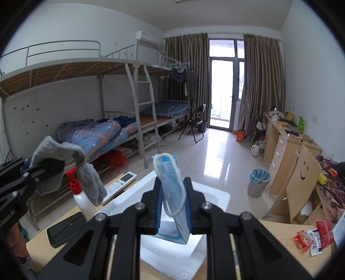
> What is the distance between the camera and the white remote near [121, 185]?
43.9 cm
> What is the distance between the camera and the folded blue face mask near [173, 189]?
10.3 cm
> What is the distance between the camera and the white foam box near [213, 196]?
22.0 cm
